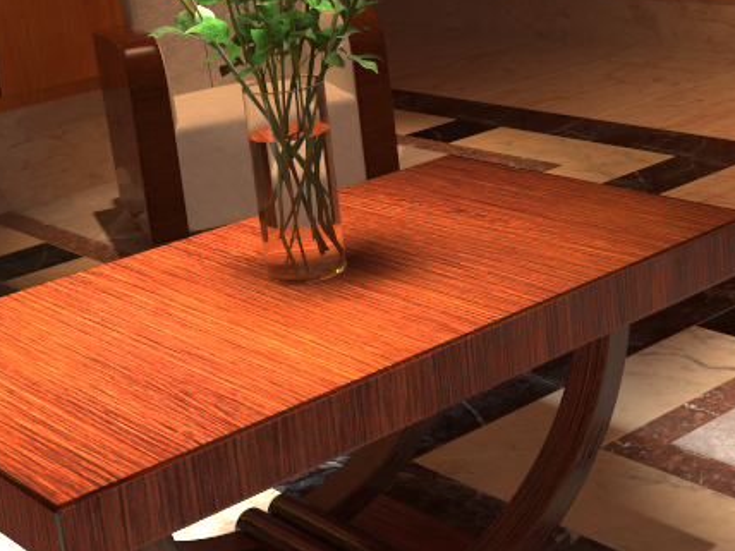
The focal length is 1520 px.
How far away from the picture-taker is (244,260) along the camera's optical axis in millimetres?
2383

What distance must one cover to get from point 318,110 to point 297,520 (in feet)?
2.30

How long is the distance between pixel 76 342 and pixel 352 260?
43 centimetres

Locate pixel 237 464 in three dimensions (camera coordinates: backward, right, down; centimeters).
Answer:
(-179, -15, 21)

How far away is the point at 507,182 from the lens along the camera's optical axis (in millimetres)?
2617

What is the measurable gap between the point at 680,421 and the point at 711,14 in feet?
11.3

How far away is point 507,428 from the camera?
2.96 m

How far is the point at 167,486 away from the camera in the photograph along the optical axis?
173cm

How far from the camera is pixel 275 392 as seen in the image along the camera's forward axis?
1.87m

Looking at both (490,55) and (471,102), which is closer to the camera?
(471,102)

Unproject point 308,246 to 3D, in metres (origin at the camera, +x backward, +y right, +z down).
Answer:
(-2.21, -0.08, -0.04)

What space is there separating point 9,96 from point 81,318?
279cm

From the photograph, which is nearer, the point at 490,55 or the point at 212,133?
the point at 212,133

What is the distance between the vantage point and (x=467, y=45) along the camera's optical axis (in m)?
6.78

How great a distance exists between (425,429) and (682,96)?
9.98ft

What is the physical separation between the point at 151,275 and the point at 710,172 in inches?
97.1

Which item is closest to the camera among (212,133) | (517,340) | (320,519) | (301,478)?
(517,340)

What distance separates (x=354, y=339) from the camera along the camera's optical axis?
79.1 inches

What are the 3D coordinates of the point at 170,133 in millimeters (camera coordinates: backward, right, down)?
(-4178, -534, -389)

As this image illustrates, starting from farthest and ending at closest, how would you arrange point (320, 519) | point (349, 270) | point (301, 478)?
point (301, 478), point (320, 519), point (349, 270)

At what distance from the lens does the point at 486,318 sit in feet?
6.61

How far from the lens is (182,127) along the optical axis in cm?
420

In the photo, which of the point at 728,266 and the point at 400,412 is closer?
the point at 400,412
